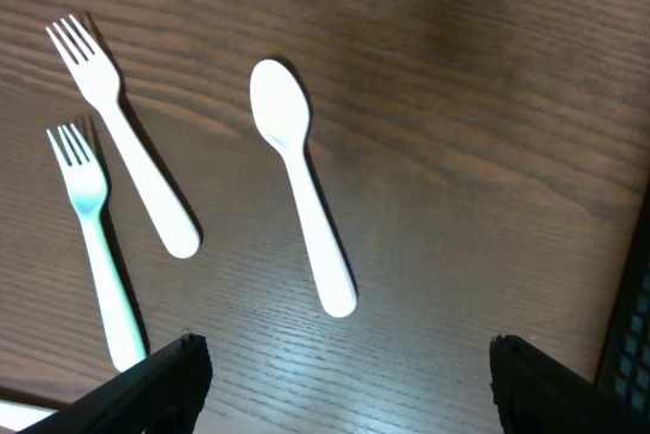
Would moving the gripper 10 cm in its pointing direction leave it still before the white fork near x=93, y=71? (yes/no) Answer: Yes
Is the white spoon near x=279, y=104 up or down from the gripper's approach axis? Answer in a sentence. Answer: In gripper coordinates, pointing straight at the white spoon near x=279, y=104 requires the gripper to move up.
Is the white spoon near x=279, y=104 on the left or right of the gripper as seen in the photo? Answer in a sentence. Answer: With respect to the fingers, the white spoon near x=279, y=104 is located on the left.
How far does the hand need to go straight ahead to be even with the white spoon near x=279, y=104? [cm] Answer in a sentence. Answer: The fingertips would draw even with the white spoon near x=279, y=104 after a forward move of 16.9 cm.
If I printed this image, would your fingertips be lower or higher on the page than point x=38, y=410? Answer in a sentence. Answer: The fingertips are higher in the image.
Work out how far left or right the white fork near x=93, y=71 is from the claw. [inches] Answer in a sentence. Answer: Compared with the fingertips, the white fork near x=93, y=71 sits off to the side by 6.2 in to the left.
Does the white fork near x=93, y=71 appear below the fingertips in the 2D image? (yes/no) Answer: No.
